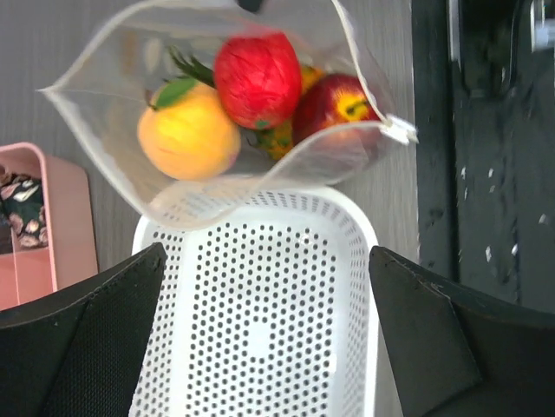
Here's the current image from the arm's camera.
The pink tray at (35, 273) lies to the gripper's left.
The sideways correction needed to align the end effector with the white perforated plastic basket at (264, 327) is 1.2 cm to the left.
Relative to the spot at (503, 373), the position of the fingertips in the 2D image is higher.
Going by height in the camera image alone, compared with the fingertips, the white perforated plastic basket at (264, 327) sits lower.
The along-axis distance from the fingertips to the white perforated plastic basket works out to 6.7 cm.
